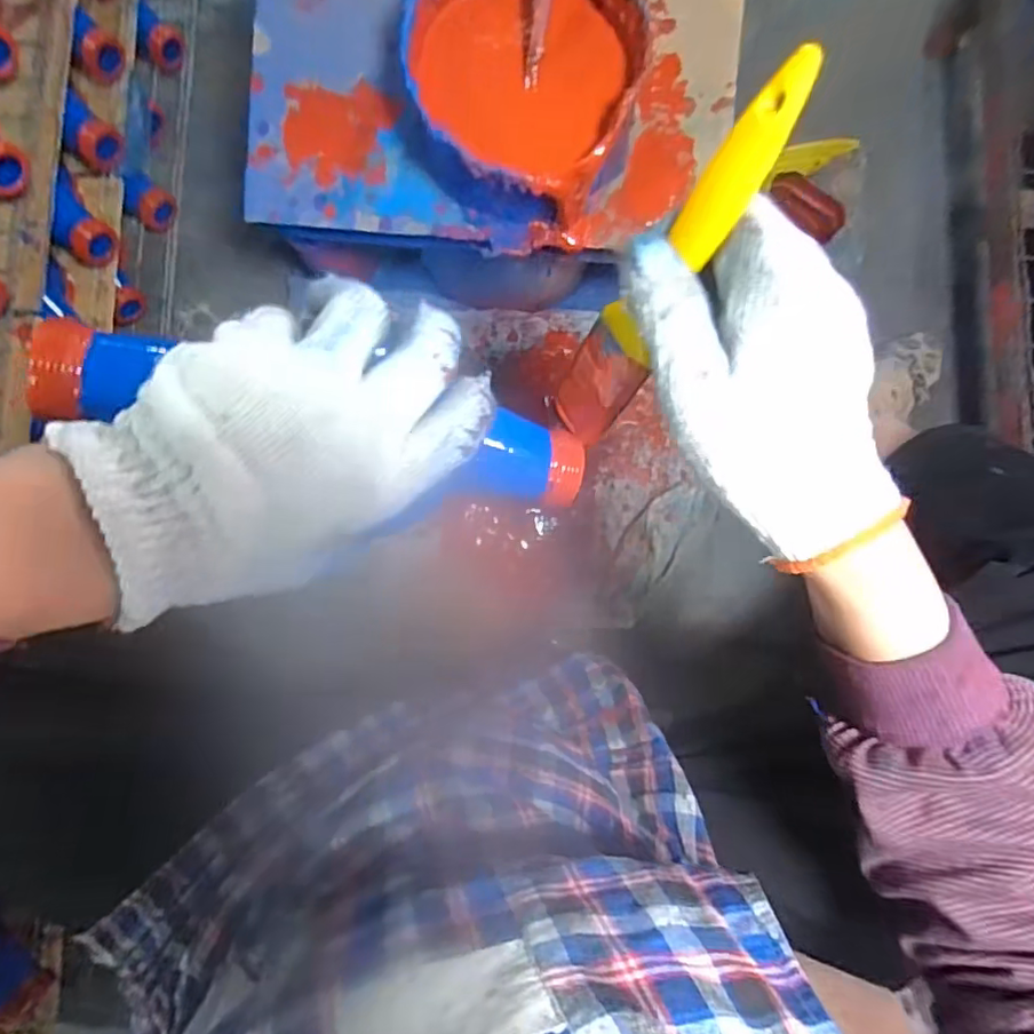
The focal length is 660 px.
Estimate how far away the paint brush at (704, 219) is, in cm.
25.5
